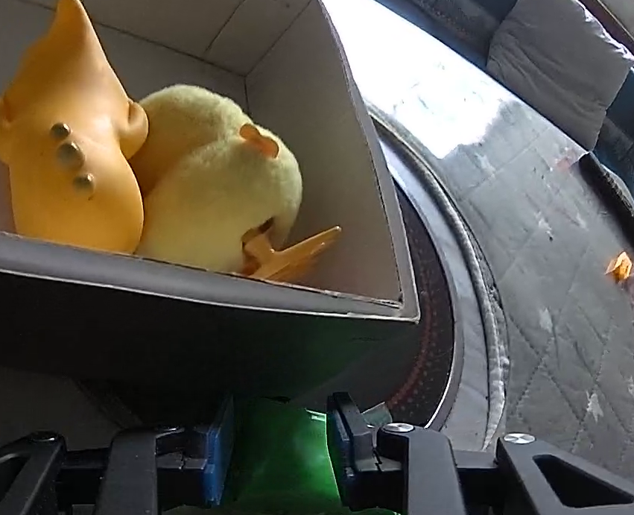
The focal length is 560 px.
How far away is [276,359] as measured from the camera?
0.538 feet

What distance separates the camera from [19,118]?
0.150 meters

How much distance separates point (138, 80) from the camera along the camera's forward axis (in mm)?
245

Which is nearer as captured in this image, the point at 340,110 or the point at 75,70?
the point at 75,70

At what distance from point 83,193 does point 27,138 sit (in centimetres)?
2.9

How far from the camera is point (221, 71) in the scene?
11.28 inches

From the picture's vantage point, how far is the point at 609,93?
1.868 m

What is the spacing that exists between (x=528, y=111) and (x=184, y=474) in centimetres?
62.2

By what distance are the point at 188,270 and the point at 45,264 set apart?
0.033 m

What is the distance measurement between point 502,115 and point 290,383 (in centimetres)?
44.0

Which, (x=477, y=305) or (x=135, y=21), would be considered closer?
(x=135, y=21)

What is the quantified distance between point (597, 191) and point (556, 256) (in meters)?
0.248

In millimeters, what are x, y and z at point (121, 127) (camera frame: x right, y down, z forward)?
(-62, -42, 165)

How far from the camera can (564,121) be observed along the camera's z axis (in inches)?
73.51

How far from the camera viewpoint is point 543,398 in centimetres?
30.7

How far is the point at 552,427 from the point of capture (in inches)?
11.73

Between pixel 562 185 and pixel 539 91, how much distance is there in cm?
147.7

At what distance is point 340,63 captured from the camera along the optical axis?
23.3 centimetres

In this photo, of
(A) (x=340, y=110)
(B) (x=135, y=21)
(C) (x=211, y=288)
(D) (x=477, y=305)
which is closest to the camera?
(C) (x=211, y=288)

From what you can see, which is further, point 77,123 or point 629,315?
point 629,315

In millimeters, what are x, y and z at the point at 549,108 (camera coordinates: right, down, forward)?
(847, -539, 1835)

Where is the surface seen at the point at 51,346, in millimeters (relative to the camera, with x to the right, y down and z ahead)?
(-71, 24, 135)

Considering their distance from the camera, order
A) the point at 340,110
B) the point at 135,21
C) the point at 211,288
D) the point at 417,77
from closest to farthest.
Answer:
the point at 211,288
the point at 340,110
the point at 135,21
the point at 417,77
